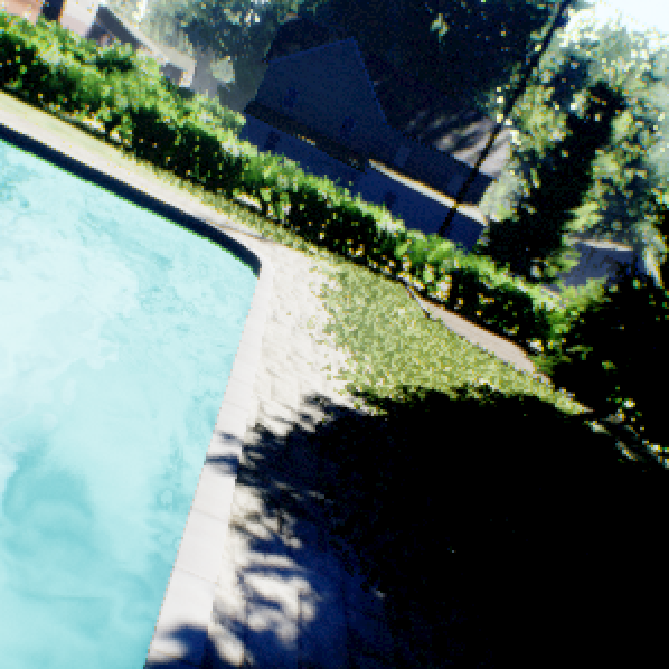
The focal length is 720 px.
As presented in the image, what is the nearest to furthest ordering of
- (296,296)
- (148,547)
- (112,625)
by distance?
1. (112,625)
2. (148,547)
3. (296,296)

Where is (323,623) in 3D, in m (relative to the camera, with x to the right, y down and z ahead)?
(-0.09, 2.04, 4.81)

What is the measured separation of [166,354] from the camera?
17.2m

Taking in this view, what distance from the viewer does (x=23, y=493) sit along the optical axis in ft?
27.9

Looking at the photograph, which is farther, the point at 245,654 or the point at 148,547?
the point at 148,547

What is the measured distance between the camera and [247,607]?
4.55 meters

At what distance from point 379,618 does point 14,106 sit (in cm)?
2154

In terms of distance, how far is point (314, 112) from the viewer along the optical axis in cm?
6058

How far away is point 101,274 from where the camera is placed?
61.9 ft

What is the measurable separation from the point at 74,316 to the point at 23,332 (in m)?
2.63

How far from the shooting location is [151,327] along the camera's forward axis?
18.8 m

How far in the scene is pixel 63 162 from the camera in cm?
1816

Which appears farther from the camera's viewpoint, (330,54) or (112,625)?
(330,54)

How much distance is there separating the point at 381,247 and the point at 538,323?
6.54 m

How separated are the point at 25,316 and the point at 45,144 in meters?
5.31

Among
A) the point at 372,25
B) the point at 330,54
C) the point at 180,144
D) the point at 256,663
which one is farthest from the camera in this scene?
the point at 372,25

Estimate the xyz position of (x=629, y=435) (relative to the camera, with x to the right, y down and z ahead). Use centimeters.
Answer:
(772, 280, 1955)

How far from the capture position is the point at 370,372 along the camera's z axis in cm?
1228

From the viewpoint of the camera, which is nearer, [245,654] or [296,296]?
[245,654]

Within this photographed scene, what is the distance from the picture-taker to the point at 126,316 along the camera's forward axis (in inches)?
736

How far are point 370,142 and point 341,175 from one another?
11.2ft

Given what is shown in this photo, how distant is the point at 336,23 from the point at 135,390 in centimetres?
7026

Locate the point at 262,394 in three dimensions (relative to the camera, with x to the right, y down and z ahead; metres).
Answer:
(-0.90, 0.77, 8.63)
